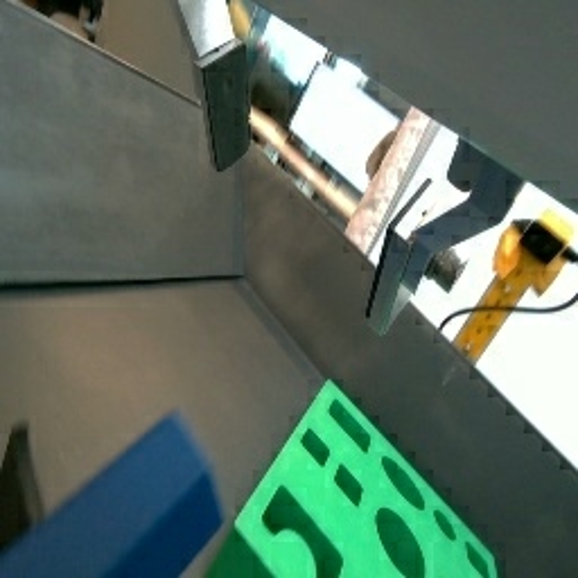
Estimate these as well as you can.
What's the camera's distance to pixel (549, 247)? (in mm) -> 454
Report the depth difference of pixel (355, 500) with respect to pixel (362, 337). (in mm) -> -197
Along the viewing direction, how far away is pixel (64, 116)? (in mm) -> 368
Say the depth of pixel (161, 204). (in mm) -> 468
